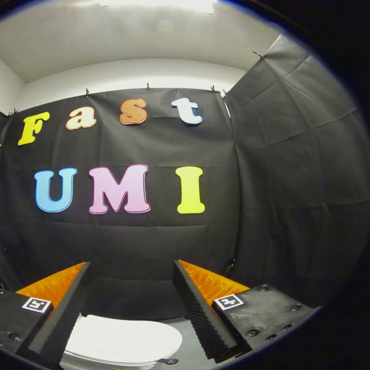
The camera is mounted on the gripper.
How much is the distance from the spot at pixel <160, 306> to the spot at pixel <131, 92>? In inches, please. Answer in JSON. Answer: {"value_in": 67.3}
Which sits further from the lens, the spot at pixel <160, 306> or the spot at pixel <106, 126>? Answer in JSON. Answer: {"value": "spot at pixel <106, 126>"}
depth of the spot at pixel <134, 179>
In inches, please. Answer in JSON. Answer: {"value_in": 35.3}
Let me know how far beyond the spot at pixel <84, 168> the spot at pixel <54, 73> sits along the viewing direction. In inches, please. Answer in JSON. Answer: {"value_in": 18.2}
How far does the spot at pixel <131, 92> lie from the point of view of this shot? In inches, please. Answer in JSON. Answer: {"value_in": 44.1}
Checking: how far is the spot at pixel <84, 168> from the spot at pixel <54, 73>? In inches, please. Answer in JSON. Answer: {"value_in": 82.0}
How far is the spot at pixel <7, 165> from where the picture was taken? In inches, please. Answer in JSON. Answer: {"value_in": 29.1}
